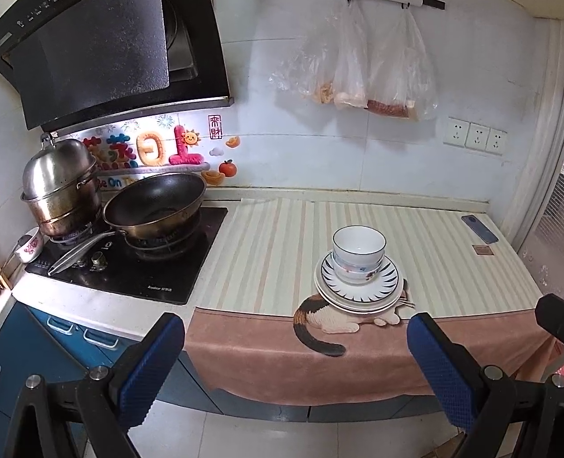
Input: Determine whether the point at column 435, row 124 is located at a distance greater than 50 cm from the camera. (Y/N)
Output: Y
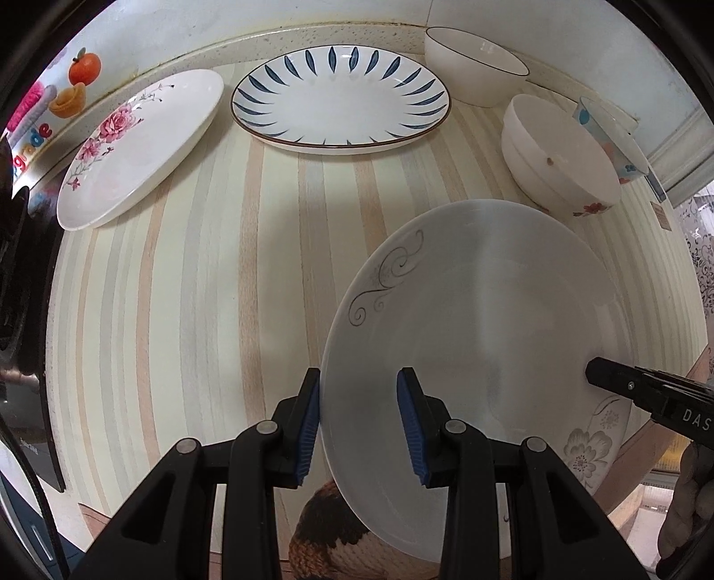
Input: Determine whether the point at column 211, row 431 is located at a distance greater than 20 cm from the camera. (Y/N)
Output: N
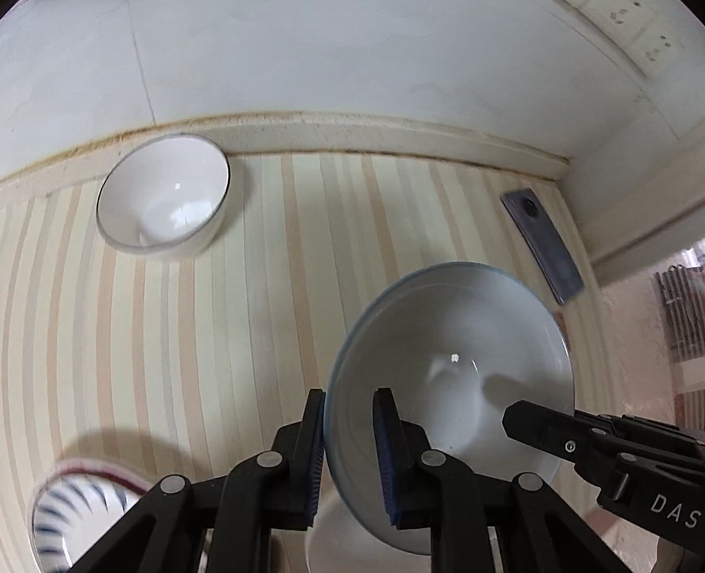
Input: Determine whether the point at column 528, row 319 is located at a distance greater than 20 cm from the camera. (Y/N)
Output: N
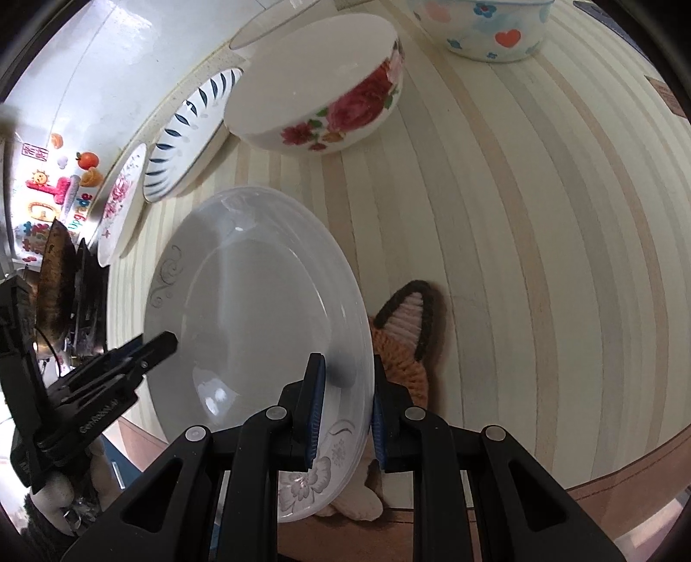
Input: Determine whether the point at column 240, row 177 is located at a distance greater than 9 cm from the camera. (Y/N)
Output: Y
